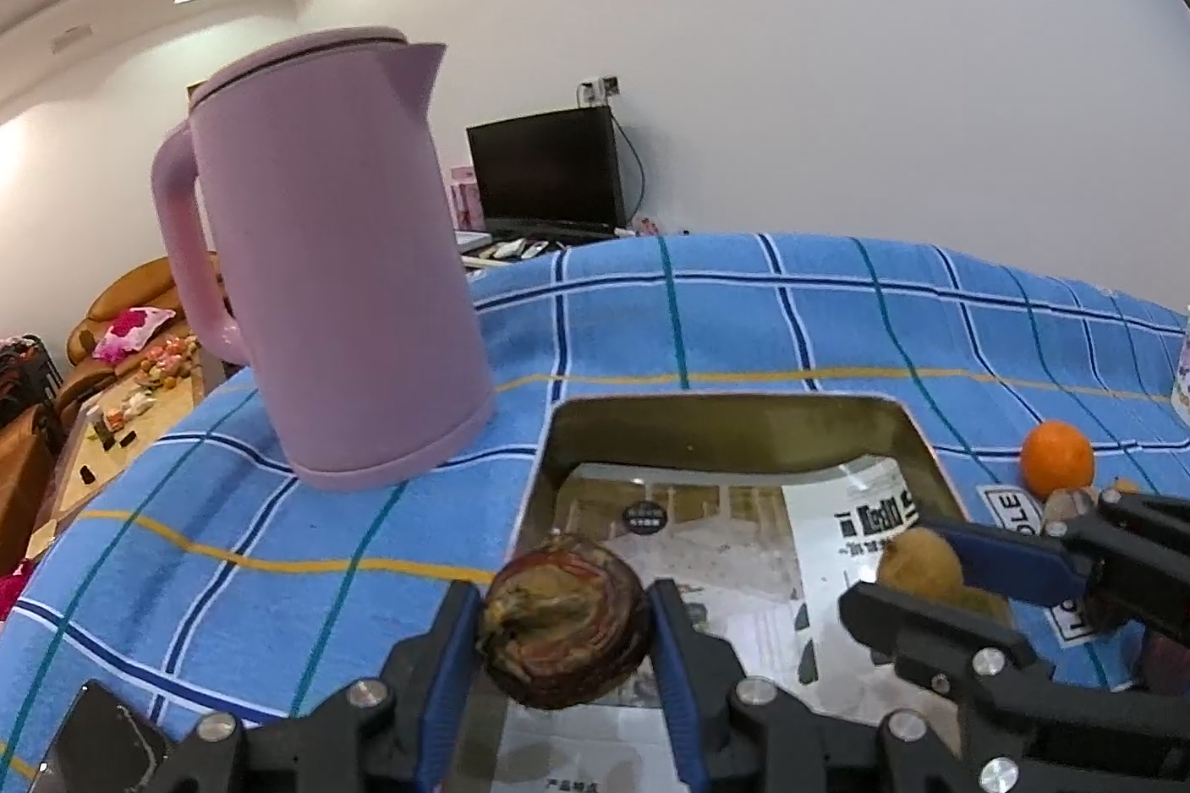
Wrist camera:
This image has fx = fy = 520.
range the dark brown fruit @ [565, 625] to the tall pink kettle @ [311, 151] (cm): 21
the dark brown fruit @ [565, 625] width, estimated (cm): 4
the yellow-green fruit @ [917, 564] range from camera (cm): 11
